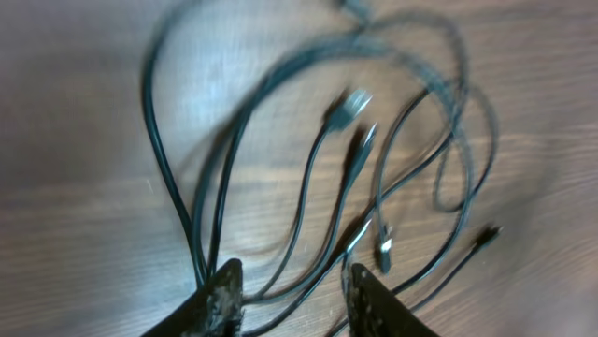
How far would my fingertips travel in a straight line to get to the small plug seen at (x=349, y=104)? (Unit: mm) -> Estimated at 148 millimeters.
